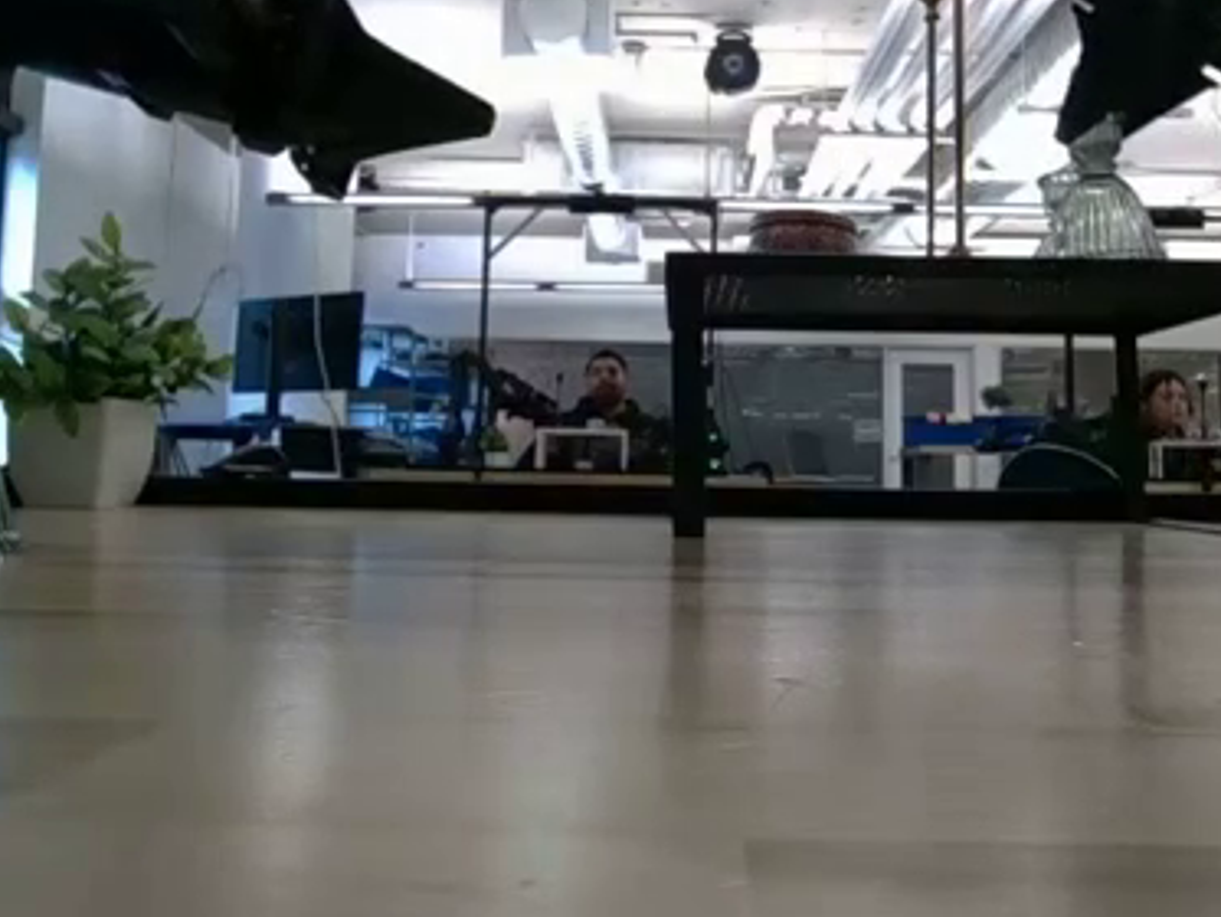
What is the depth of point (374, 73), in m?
0.42
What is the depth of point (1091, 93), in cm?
61.4
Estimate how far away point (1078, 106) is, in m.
0.62
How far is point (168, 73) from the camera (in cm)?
41.6
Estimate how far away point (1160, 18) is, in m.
0.55
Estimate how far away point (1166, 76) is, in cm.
63.6
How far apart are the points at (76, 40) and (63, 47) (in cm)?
0.7
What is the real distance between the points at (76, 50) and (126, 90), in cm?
2.2
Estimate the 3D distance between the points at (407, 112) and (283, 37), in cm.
5.2
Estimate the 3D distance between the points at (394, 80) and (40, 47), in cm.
13.7
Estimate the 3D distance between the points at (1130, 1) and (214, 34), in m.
0.43
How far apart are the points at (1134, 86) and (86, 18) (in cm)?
51.9
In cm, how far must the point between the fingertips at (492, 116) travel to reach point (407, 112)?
3.5
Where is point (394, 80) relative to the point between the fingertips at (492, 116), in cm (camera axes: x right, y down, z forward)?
-3.7, -1.1, -1.3
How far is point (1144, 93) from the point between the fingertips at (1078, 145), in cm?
4.8
